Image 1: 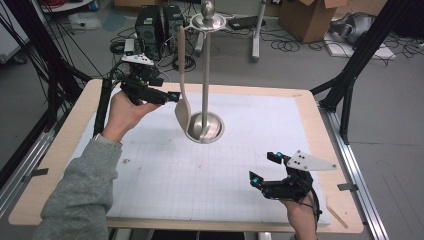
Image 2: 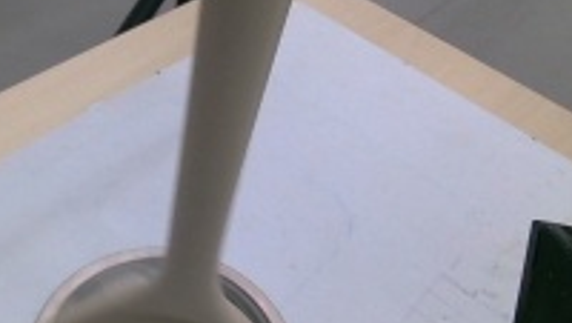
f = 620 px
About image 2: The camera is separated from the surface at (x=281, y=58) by 55.8 cm.
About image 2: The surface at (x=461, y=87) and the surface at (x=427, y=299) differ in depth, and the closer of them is the surface at (x=427, y=299).
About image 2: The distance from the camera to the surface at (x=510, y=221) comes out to 48.5 cm.
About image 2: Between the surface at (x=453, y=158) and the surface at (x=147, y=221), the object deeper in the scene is the surface at (x=453, y=158).
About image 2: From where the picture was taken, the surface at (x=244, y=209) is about 42.2 cm away.
